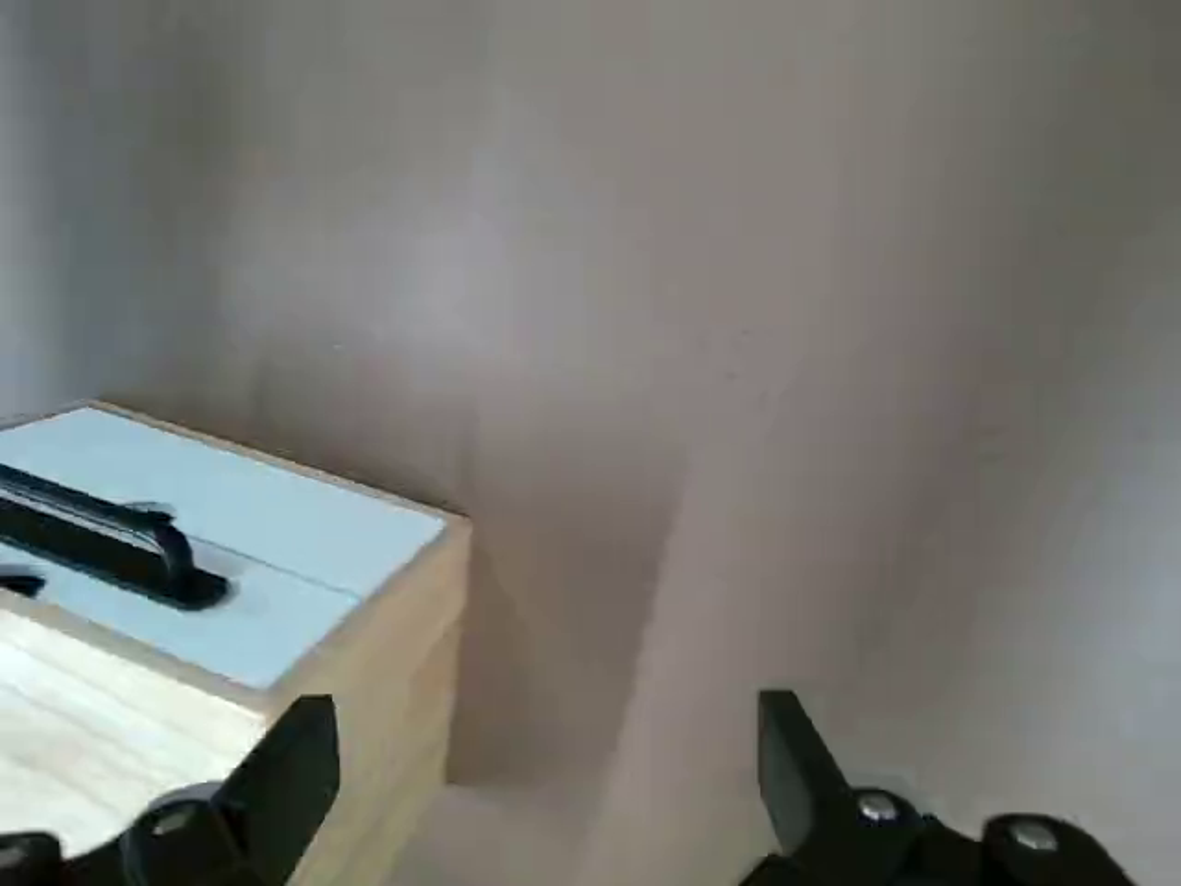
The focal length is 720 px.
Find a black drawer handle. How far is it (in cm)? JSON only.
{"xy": [161, 573], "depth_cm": 37.8}
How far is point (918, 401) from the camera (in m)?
0.382
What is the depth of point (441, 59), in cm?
40.0
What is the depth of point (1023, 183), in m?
0.335
